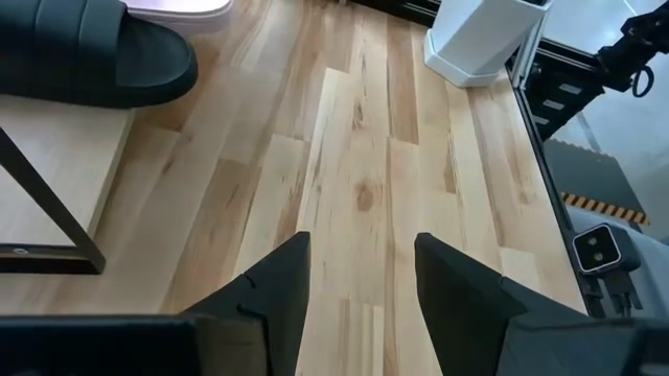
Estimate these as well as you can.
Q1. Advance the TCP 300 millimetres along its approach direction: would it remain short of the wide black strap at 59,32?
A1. nope

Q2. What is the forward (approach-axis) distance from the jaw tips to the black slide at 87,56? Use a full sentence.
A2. For the fingertips to be even with the black slide at 87,56, the arm must advance 16.6 centimetres.

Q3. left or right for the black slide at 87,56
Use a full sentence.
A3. Relative to the end effector, the black slide at 87,56 falls on the left.

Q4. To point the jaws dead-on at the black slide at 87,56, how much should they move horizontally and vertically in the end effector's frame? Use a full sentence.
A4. The in-plane displacement from the gripper axis to the black slide at 87,56 amounts to 19.3 centimetres to the left and 6.4 centimetres up.

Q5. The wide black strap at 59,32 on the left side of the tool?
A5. yep

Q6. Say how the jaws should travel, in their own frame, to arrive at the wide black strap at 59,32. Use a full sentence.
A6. The fingertips will meet the wide black strap at 59,32 after a gripper-frame move of 20.6 centimetres to the left, 8.0 centimetres up and 16.2 centimetres forward.

